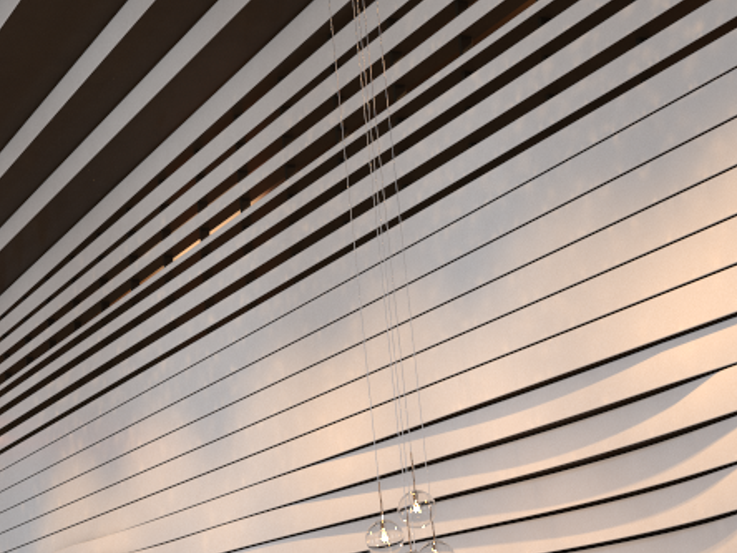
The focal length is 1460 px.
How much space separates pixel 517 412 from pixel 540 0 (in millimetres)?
1817

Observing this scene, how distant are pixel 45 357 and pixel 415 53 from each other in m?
5.48

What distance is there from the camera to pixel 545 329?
21.4 feet

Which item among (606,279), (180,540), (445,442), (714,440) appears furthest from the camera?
(180,540)

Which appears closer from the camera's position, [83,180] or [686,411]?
[686,411]

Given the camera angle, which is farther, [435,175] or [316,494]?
[316,494]

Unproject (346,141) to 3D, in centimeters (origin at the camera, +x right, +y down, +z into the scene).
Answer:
(-12, -71, 812)

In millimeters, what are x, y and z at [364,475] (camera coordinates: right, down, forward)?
(-20, 1056, 7760)

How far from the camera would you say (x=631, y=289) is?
608 centimetres

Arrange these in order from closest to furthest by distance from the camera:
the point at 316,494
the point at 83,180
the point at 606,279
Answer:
1. the point at 606,279
2. the point at 316,494
3. the point at 83,180

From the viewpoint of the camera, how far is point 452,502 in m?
7.33

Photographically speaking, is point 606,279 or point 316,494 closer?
point 606,279

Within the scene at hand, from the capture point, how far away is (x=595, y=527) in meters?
6.62

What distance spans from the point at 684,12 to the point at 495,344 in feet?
5.45

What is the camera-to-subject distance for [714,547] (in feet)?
19.5

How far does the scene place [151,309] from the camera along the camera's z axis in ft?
33.6

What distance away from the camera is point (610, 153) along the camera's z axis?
6.26m

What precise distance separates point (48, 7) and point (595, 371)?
4.41 metres

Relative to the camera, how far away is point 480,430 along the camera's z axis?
6964 mm

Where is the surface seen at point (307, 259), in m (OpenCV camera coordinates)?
(-0.34, -0.09, 8.34)

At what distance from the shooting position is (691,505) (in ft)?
19.7

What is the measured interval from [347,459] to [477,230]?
1.61m

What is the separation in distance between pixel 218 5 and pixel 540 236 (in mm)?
2996
